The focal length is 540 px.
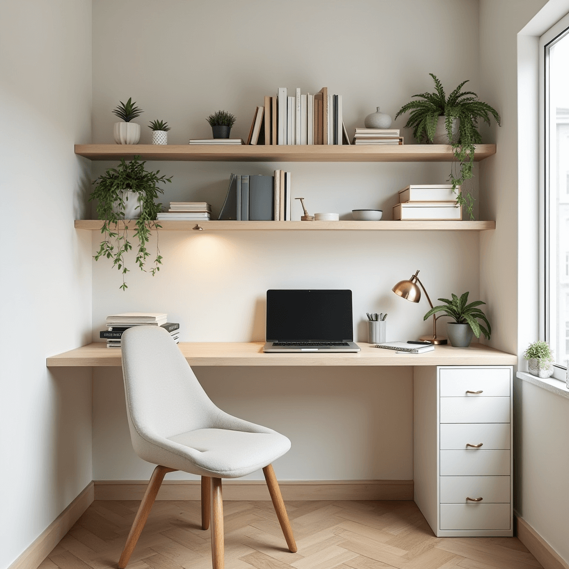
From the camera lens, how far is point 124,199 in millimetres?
2648

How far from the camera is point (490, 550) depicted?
90.8 inches

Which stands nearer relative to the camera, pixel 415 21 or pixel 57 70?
pixel 57 70

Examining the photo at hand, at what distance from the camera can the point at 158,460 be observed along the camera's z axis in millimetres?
2068

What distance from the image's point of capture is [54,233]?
2.41 metres

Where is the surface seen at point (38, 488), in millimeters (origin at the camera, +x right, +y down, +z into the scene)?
(-1022, 845, 2221)

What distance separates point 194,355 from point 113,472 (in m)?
0.98

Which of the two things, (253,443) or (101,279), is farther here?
(101,279)

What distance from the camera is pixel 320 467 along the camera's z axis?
292cm

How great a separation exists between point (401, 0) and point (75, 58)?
1.74 meters

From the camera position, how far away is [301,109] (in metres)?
2.68

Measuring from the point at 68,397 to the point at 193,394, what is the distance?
2.09ft

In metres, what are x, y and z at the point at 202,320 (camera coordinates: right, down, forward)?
(-0.45, 0.20, 2.91)

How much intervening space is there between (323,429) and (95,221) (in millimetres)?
1609

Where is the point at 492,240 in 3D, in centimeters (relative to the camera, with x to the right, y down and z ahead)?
(106, -23, 274)

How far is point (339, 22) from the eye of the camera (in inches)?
114

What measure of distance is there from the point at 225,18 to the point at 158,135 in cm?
78

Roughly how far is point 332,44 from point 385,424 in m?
2.08

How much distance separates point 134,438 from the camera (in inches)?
84.0

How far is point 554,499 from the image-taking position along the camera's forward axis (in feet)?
6.92

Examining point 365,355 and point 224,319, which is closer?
point 365,355
